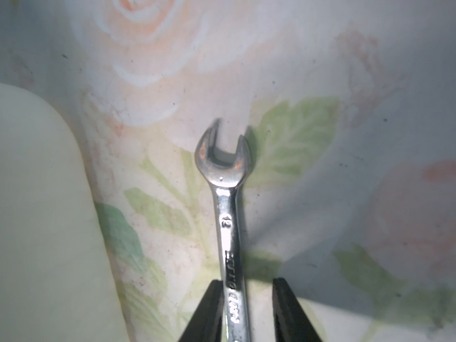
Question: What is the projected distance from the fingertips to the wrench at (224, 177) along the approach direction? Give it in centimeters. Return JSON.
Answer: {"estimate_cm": 1.8}

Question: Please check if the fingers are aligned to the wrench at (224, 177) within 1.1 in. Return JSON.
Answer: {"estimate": false}

